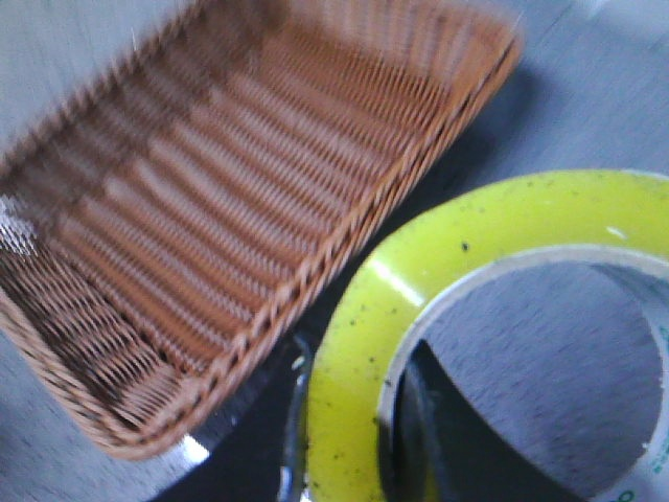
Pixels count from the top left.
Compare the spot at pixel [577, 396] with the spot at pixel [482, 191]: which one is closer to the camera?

the spot at pixel [482, 191]

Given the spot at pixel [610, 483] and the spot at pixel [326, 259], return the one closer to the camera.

the spot at pixel [610, 483]

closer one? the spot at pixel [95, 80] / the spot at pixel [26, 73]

the spot at pixel [95, 80]

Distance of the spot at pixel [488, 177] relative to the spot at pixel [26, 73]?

42.9 cm

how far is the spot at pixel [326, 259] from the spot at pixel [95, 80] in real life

23.1 cm

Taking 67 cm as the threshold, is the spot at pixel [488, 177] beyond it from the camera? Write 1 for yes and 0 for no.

0

